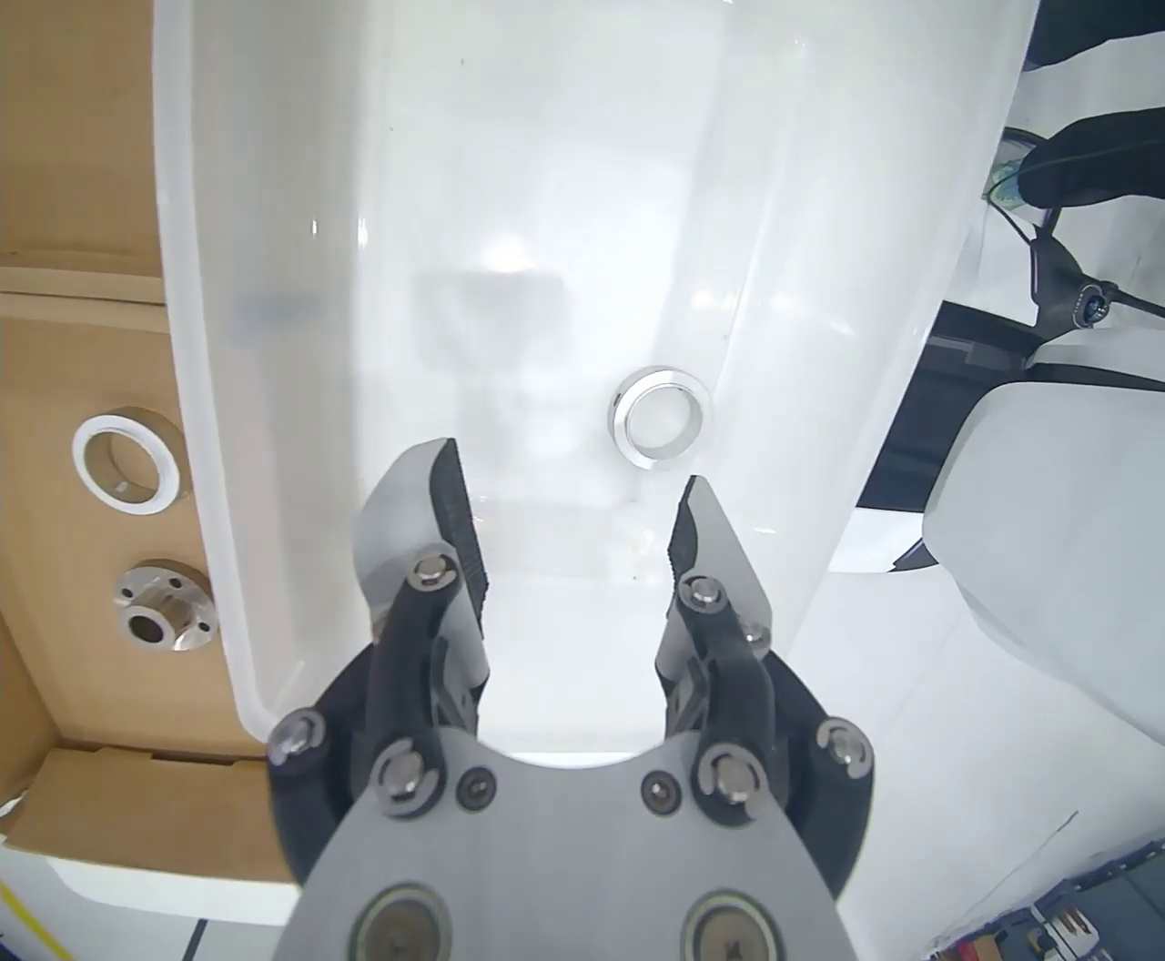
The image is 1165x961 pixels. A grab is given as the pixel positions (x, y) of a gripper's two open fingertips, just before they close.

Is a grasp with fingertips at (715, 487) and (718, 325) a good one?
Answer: No

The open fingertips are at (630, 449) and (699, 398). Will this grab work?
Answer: No

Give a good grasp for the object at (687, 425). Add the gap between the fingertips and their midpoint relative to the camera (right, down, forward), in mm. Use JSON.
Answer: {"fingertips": [[609, 468], [706, 357]], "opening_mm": 71, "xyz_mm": [45, -35, 215]}

